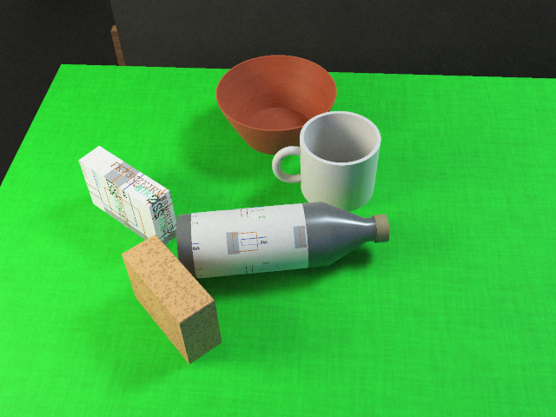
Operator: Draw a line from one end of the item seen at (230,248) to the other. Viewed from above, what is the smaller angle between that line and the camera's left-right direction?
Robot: about 6 deg
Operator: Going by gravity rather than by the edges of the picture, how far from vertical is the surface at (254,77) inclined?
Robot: about 24 deg
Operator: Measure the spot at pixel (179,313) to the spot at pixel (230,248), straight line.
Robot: about 0.099 m
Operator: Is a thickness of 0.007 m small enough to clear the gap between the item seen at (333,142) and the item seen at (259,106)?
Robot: no
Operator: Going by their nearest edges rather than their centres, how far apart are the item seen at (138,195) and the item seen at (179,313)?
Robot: about 0.040 m
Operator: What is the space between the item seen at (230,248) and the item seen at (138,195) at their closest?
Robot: about 0.013 m
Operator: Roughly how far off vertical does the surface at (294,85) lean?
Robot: about 25 deg
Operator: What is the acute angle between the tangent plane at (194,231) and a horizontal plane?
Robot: about 15 deg
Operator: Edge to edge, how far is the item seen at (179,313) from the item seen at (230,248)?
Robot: about 0.005 m
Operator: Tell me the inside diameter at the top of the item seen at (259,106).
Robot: about 0.146 m
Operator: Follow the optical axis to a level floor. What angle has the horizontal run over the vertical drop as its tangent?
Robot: about 42 deg
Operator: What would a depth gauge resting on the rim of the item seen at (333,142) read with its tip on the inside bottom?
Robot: about 0.075 m
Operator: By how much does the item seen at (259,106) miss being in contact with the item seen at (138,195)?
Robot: about 0.131 m
